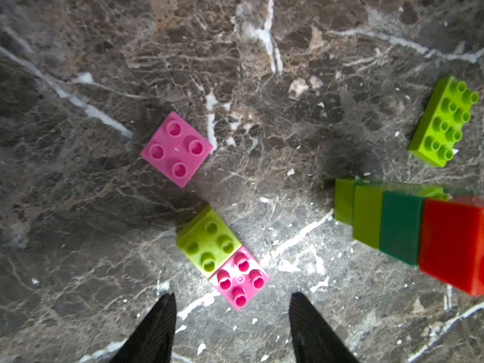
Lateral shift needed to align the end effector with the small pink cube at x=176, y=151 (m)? left by 0.032
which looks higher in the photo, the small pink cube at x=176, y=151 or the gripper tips the small pink cube at x=176, y=151
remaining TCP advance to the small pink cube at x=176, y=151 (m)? 0.060
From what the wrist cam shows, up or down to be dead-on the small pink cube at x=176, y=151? up
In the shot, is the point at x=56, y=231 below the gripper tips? no
